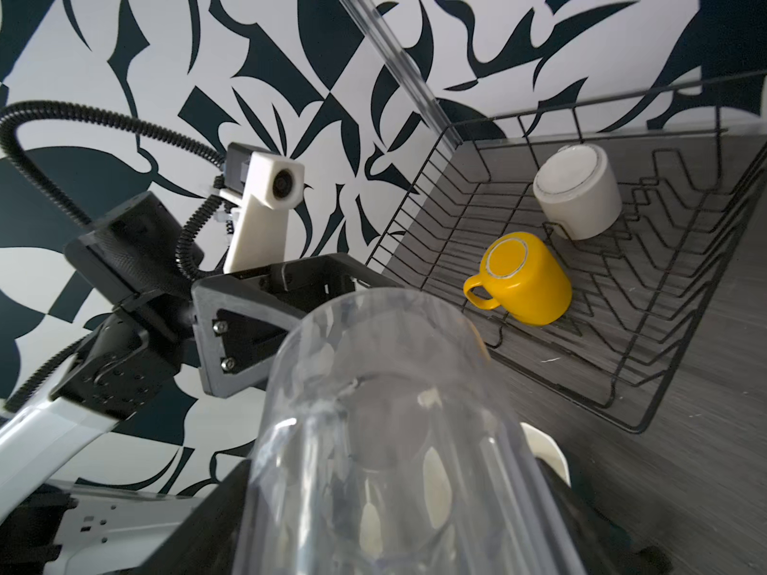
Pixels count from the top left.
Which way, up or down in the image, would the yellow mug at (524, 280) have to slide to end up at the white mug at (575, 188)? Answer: Up
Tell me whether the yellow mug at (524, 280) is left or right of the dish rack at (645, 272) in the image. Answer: Left
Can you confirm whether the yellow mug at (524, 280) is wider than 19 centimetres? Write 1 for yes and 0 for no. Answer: 0
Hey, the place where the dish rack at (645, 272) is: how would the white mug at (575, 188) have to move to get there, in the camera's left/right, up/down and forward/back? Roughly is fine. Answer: Right: 9 centimetres, down: 9 centimetres, forward: 1 centimetre
